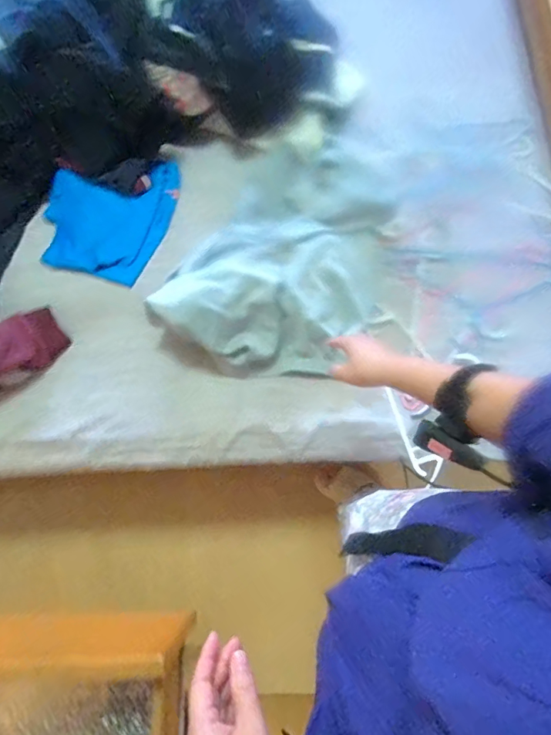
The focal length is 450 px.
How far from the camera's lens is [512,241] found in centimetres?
90.9

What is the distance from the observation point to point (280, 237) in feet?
2.922

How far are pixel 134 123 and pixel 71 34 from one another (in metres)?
0.184

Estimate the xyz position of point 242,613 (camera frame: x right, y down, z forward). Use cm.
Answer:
(-7.7, 56.9, 105.1)

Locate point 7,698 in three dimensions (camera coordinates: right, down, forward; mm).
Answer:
(-416, 513, 705)

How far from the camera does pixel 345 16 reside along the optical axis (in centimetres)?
133.1

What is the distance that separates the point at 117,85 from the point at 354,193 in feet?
1.734

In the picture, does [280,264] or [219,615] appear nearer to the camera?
[280,264]

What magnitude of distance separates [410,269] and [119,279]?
60.5cm

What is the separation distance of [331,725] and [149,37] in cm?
114.6

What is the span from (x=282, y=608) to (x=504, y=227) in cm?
97.2

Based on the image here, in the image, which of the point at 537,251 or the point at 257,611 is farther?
the point at 257,611

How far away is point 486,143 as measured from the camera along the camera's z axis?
3.091ft

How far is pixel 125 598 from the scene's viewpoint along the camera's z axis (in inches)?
41.96

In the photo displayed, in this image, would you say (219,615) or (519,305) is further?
(219,615)

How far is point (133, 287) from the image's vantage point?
0.926 m

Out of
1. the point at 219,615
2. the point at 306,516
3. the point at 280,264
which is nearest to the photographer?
the point at 280,264

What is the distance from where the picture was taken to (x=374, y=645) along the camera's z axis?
1.206ft

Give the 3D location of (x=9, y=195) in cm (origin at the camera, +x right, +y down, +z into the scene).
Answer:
(-53.8, -34.8, 92.0)

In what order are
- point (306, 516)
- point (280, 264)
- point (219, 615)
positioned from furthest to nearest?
1. point (306, 516)
2. point (219, 615)
3. point (280, 264)

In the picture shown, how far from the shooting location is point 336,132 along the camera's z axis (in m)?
0.971

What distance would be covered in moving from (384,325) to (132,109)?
683 millimetres

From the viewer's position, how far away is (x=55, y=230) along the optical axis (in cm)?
94.3
